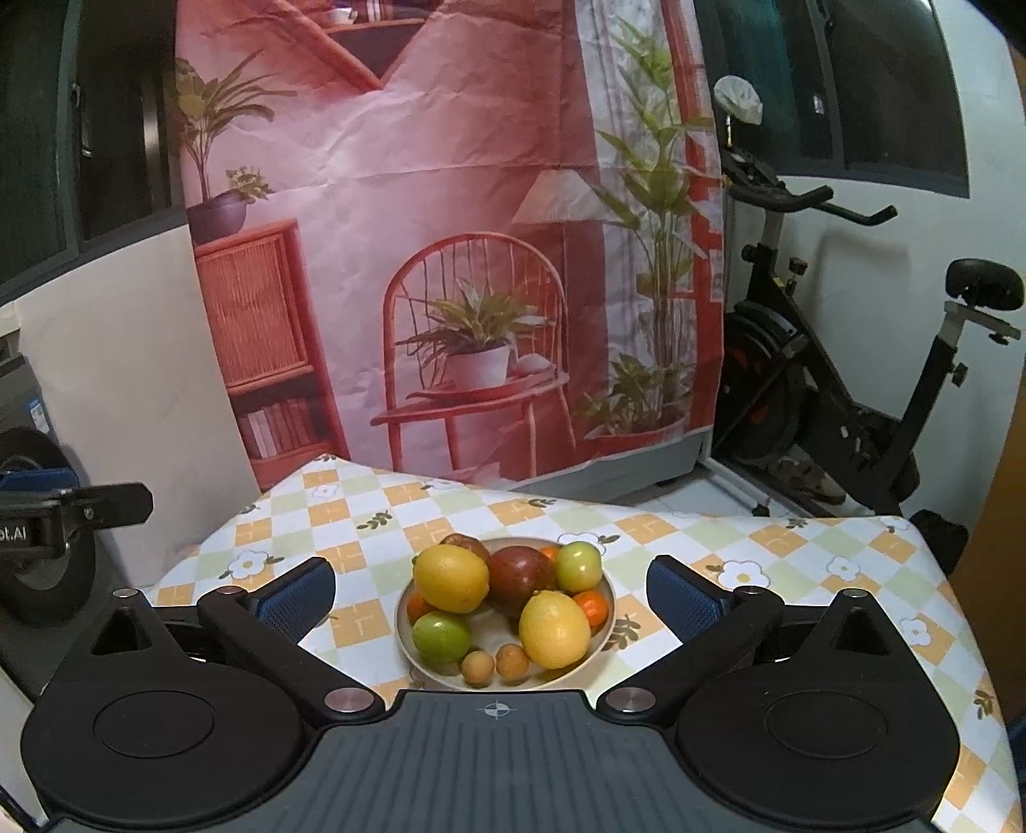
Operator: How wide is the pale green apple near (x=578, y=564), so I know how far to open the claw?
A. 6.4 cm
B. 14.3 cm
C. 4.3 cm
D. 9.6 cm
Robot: C
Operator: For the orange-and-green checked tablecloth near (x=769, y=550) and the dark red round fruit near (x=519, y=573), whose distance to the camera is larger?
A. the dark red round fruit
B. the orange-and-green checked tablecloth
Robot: B
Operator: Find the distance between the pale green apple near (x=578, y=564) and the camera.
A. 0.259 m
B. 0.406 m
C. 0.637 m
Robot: B
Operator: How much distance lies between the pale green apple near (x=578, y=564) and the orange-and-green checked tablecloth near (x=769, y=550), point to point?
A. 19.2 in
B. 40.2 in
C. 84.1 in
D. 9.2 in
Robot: D
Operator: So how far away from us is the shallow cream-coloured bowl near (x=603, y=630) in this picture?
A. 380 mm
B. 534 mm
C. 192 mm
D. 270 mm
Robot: A
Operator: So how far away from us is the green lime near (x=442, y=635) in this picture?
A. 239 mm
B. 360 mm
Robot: B
